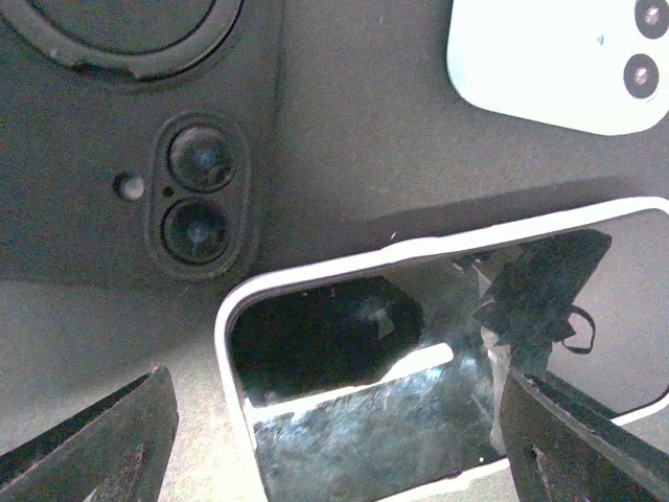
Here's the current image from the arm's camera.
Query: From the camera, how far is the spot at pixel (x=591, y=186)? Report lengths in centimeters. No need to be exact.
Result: 14cm.
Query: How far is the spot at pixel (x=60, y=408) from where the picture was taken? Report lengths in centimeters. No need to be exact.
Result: 11cm.
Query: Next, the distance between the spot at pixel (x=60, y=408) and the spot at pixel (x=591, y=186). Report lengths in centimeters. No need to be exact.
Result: 17cm.
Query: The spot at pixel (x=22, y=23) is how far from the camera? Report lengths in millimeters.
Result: 86mm.
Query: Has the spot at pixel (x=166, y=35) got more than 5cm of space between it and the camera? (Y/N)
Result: Y.
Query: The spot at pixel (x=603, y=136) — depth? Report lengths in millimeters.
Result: 136mm.
